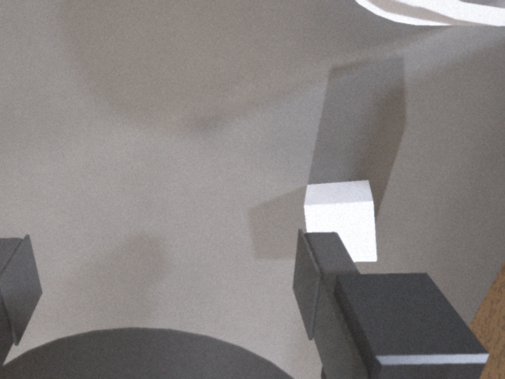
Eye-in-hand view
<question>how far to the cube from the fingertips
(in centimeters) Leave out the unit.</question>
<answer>7.8</answer>
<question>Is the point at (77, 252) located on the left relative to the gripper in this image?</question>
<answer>yes</answer>
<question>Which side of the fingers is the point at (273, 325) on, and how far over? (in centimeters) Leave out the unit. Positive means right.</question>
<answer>5.1</answer>
